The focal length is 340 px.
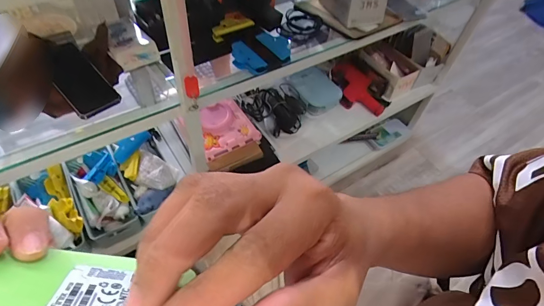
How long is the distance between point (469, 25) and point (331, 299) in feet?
3.946

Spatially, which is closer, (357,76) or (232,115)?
(232,115)

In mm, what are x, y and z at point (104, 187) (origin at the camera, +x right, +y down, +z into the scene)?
(-372, 76, 752)

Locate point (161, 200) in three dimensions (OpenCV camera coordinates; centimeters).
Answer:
(-24.1, 10.2, 73.4)

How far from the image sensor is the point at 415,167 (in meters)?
1.355

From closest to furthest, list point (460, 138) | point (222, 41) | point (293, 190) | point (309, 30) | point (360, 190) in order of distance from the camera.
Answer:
point (293, 190)
point (222, 41)
point (309, 30)
point (360, 190)
point (460, 138)

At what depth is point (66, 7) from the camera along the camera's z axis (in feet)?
2.168

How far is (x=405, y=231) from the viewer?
0.247 meters

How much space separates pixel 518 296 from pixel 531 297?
1.5 centimetres

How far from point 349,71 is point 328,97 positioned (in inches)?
4.34

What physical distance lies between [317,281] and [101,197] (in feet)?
2.301

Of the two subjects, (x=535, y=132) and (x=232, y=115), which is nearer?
(x=232, y=115)

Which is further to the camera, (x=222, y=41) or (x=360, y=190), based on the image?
(x=360, y=190)

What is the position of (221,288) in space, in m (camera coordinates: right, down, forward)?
(-0.019, 0.051, 0.127)

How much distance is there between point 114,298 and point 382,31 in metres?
0.861

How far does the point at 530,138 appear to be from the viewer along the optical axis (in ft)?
5.009

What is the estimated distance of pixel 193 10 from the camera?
70.2cm

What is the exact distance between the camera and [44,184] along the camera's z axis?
2.431 ft

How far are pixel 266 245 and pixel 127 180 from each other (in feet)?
2.332

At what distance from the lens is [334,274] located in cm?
16.3

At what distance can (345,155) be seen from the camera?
128.9cm

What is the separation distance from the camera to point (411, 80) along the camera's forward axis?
3.625 feet

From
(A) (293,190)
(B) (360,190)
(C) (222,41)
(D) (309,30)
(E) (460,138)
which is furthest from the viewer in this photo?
(E) (460,138)
